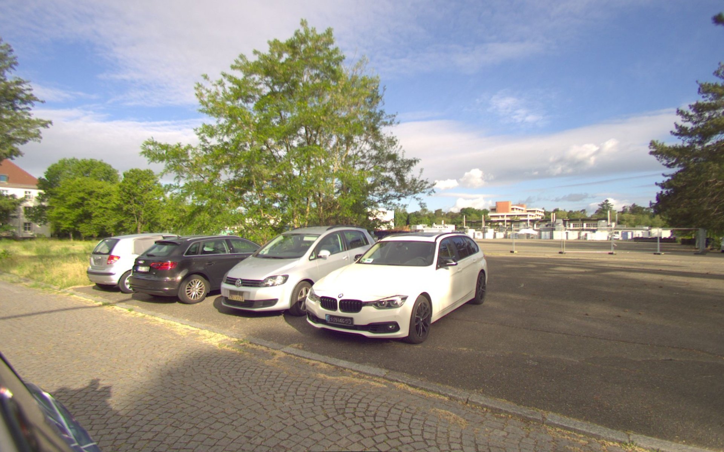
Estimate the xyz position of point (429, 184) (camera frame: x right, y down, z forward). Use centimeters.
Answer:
(392, -212, 2024)

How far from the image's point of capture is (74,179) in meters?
77.3

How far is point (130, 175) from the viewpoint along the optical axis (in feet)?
189

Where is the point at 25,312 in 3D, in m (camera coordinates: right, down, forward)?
(-6.22, 1.61, 7.07)

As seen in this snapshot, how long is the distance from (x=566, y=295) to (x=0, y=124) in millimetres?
73601

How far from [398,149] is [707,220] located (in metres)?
31.8

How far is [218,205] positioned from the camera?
13.2 meters

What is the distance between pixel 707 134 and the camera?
35481mm

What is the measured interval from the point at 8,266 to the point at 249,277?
15.4 m

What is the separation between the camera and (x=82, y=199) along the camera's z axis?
6462 cm

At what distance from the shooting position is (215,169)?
14.9 m

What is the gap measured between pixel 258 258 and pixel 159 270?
81.6 inches

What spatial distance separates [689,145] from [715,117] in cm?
353

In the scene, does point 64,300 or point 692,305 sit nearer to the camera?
point 692,305

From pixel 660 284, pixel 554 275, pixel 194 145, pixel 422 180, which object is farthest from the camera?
pixel 422 180

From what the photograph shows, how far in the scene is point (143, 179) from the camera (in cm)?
5835

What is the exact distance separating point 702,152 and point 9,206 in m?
82.6

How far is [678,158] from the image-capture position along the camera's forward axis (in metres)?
36.4

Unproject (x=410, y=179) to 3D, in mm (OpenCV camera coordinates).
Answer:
(2574, -2107, 17899)

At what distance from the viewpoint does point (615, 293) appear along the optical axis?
789 cm

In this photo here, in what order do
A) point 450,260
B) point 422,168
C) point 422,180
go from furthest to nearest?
point 422,168 > point 422,180 > point 450,260

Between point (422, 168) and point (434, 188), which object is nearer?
point (434, 188)

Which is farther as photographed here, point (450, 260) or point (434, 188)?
point (434, 188)
